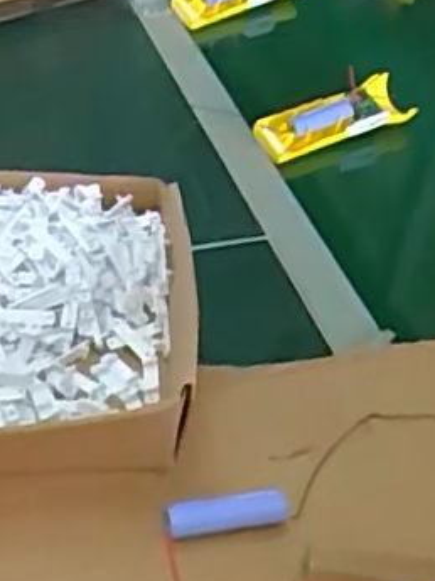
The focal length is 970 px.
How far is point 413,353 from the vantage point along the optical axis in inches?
26.22

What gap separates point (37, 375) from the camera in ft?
1.944

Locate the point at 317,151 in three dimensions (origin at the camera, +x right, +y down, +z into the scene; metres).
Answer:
(0.090, -0.124, 0.861)

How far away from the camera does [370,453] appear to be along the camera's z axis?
23.32 inches

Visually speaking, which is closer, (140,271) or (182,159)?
(140,271)

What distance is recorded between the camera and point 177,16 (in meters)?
1.000

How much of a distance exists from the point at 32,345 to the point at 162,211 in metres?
0.127

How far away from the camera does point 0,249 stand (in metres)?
0.625

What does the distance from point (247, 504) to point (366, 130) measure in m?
0.439

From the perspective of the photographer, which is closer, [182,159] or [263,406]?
[263,406]

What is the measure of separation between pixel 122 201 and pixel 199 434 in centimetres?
17.8

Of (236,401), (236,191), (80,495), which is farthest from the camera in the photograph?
(236,191)

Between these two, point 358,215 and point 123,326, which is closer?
point 123,326

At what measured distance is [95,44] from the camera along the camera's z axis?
3.035 ft

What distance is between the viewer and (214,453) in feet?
1.890

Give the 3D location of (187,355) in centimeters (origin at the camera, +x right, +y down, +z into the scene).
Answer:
(-1.9, 4.1, 62.3)

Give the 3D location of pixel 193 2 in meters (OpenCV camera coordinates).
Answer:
(-0.025, -0.299, 0.997)

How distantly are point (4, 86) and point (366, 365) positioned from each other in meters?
0.431

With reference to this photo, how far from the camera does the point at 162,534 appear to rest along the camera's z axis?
0.531m

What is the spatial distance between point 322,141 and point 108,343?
323mm

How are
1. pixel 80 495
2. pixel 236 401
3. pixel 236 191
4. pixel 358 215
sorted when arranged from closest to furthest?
pixel 80 495 < pixel 236 401 < pixel 236 191 < pixel 358 215

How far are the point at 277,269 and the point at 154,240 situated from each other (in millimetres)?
120

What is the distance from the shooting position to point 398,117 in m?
0.891
